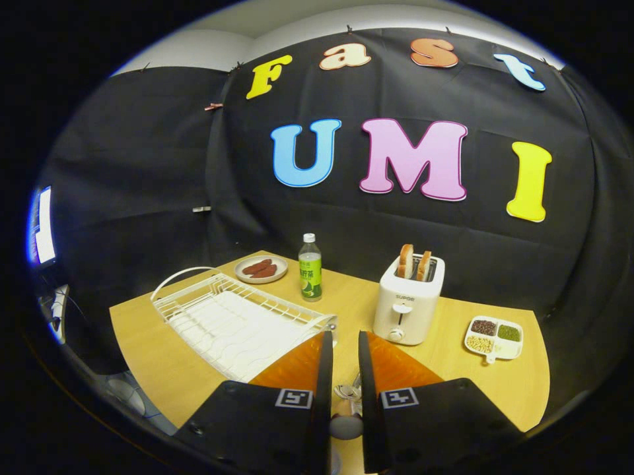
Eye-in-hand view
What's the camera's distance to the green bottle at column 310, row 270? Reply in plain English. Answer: The camera sees the green bottle at column 310, row 270 at a depth of 21.2 inches.
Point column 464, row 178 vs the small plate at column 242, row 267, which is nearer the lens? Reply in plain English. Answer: Of the small plate at column 242, row 267 and point column 464, row 178, the one nearer the lens is point column 464, row 178.
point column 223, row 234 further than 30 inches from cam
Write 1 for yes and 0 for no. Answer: 1
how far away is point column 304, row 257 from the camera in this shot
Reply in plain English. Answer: Measured from the camera, point column 304, row 257 is 21.2 inches away.
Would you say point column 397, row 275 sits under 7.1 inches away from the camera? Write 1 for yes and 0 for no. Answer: 0
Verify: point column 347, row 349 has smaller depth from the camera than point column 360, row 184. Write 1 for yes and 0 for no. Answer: 1
